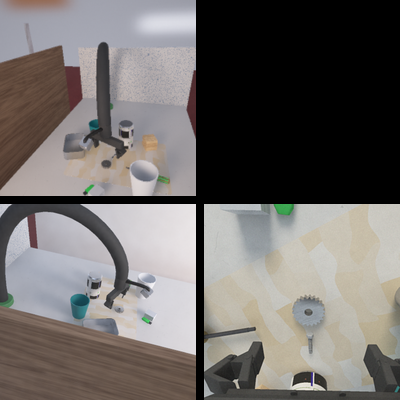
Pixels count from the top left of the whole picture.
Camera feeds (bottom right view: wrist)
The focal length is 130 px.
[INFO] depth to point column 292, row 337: 202 mm
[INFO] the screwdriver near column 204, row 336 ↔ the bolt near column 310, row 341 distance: 158 mm
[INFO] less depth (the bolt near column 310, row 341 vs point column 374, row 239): point column 374, row 239
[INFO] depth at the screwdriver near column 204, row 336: 202 mm
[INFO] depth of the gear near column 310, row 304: 164 mm
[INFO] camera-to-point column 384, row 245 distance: 134 mm
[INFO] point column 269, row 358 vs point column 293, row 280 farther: point column 269, row 358
